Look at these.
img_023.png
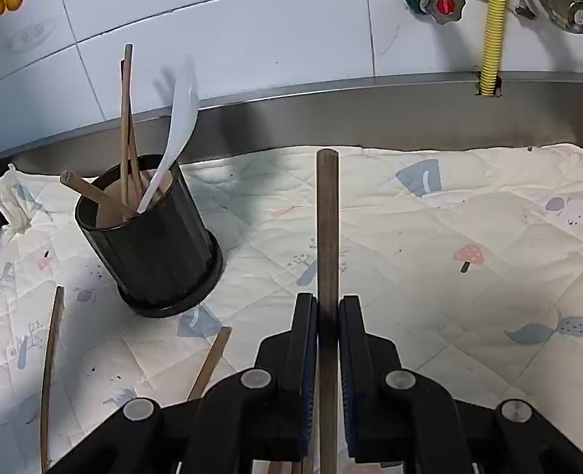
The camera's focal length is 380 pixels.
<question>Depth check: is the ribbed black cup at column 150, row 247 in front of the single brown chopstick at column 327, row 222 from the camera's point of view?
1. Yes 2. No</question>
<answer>2</answer>
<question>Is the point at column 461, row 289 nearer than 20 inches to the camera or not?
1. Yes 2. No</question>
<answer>1</answer>
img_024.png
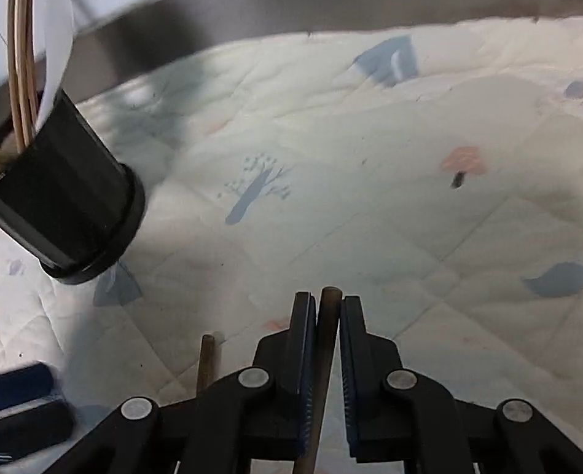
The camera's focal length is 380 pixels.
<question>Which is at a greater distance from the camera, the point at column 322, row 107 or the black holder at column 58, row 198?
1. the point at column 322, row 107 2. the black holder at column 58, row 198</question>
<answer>1</answer>
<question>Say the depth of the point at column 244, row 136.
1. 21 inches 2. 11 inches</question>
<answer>2</answer>
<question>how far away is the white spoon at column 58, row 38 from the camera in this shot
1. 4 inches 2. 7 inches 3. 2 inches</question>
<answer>2</answer>
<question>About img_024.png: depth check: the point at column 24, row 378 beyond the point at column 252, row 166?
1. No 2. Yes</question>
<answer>1</answer>
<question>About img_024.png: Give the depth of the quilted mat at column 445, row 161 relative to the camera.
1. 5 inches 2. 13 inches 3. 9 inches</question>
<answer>3</answer>
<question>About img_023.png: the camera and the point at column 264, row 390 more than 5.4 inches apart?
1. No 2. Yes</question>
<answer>1</answer>
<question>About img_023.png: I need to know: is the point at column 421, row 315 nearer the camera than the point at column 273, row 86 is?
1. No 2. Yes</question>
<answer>2</answer>
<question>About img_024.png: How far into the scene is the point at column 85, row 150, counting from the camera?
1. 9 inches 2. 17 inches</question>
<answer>1</answer>
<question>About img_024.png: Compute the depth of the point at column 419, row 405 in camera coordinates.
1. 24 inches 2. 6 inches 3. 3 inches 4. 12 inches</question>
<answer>3</answer>
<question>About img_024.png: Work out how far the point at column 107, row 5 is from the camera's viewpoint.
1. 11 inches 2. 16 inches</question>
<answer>1</answer>
